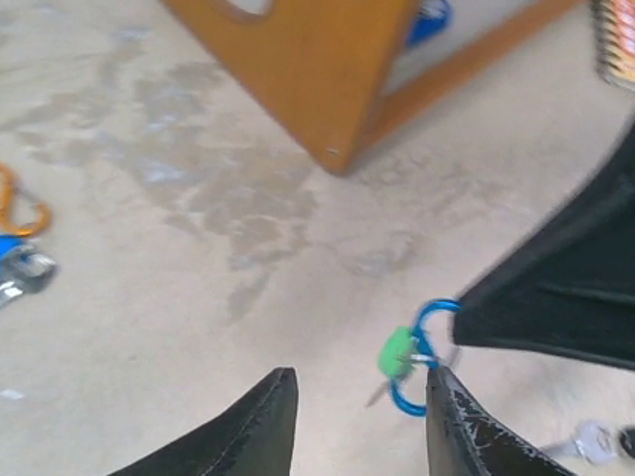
Operator: With the gripper held still, toward which side of the image should the silver key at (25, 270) be moved to come in line with it?
Robot: right
Operator: If the orange clip moves to the left, does it get farther from the gripper? (yes/no)
Robot: yes
Operator: After a forward step of 10 inches, would the gripper's fingertips sit beyond the orange clip? (yes/no)
Robot: yes
Operator: Is a 2 inches forward movement of the gripper going to overshoot the silver key with the fingertips? (yes/no)
Robot: no
